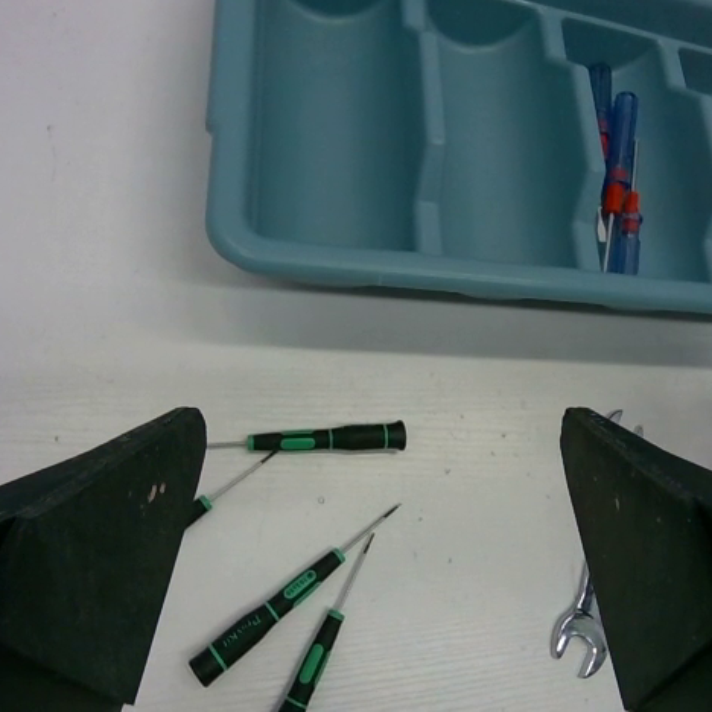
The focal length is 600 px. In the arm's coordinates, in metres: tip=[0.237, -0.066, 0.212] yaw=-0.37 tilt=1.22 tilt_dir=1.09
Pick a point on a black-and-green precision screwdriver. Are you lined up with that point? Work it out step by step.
Black-and-green precision screwdriver: at (253, 627)
Where the gripper would land if it went straight down: (283, 497)
Gap right in the image ≈ -0.013 m
Gap up in the image ≈ -0.071 m
Image right, in the arm's axes = (cos(yaw), sin(yaw)) = (cos(-0.37), sin(-0.37)) = (0.932, -0.362)
Image up, in the arm's axes = (-sin(yaw), cos(yaw)) = (0.362, 0.932)
Move = gap right × image right + gap up × image up = -0.013 × (0.932, -0.362) + (-0.071) × (0.362, 0.932) = (-0.038, -0.061) m
New position = tip + move = (0.237, -0.066) + (-0.038, -0.061) = (0.199, -0.127) m
Length of the move = √((-0.038)² + (-0.061)²) = 0.072 m
Lined up (within 0.02 m)? 0.072 ≥ 0.02, so no
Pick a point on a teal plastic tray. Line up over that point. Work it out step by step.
Teal plastic tray: at (402, 127)
Where the gripper would land if it went straight down: (283, 497)
Gap right in the image ≈ 0.064 m
Gap up in the image ≈ 0.251 m
Image right, in the arm's axes = (cos(yaw), sin(yaw)) = (cos(-0.37), sin(-0.37)) = (0.932, -0.362)
Image up, in the arm's axes = (-sin(yaw), cos(yaw)) = (0.362, 0.932)
Move = gap right × image right + gap up × image up = 0.064 × (0.932, -0.362) + 0.251 × (0.362, 0.932) = (0.151, 0.211) m
New position = tip + move = (0.237, -0.066) + (0.151, 0.211) = (0.388, 0.145) m
Length of the move = √(0.151² + 0.211²) = 0.259 m
Lined up to begin with (within 0.02 m)? 0.259 ≥ 0.02, so no
